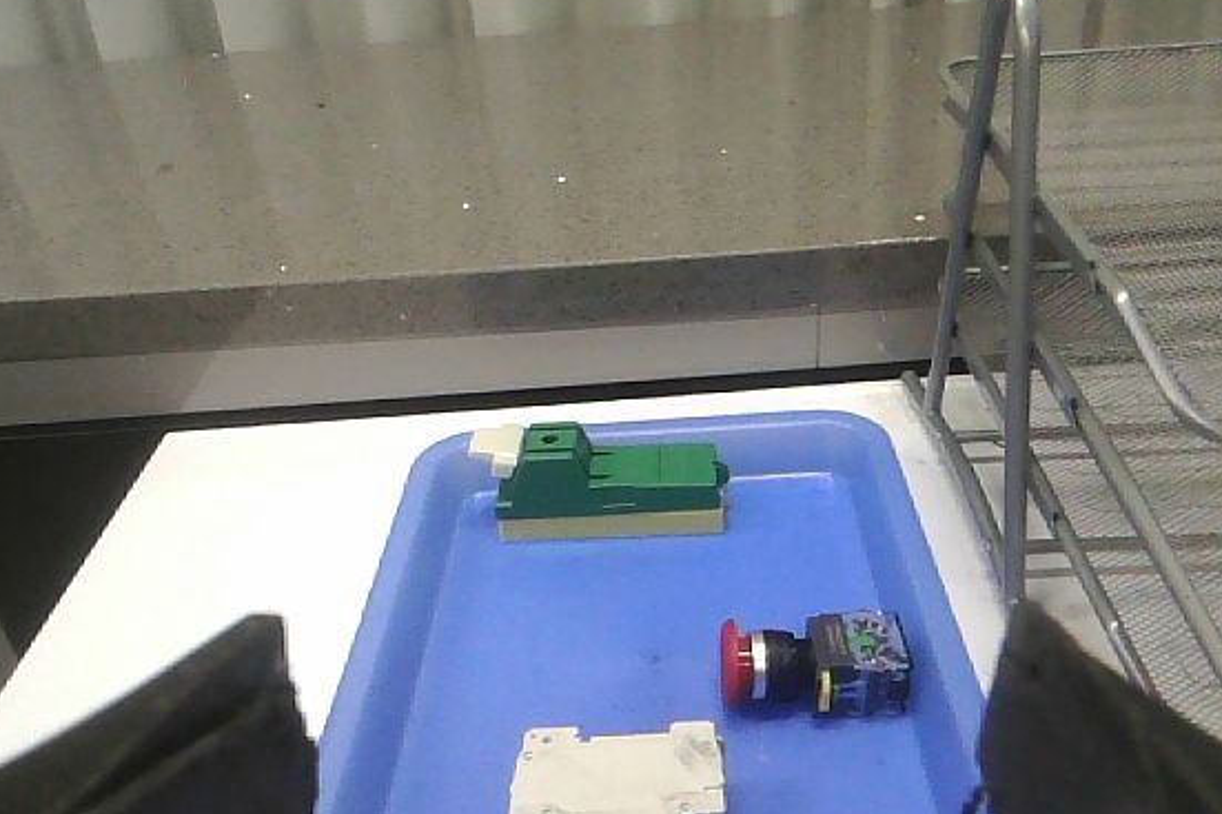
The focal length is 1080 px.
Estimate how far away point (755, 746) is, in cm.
44.6
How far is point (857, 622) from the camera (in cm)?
46.0
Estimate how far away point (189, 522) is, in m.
0.610
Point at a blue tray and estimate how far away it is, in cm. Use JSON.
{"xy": [491, 637], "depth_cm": 51.2}
